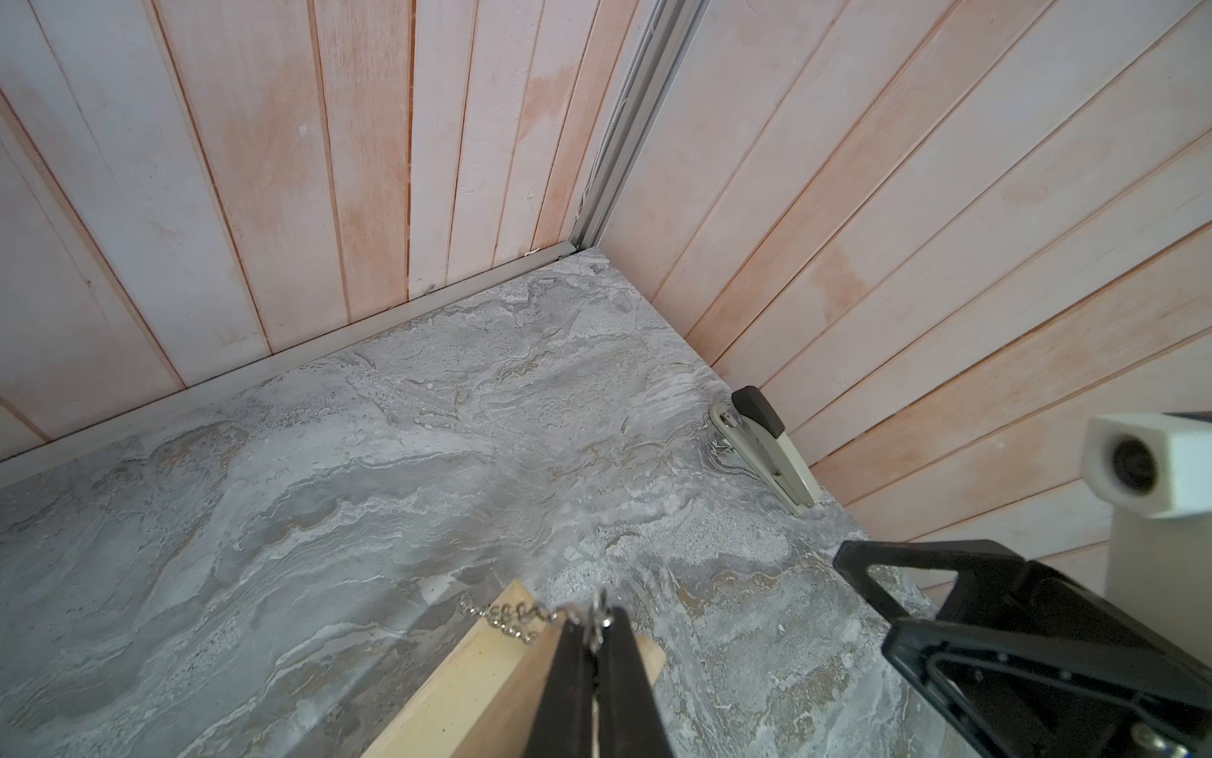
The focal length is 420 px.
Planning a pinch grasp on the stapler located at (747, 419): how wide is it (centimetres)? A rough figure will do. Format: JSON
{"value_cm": 5}
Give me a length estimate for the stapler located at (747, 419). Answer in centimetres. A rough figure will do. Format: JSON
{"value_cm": 15}
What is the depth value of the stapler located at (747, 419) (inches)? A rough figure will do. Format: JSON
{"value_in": 19}
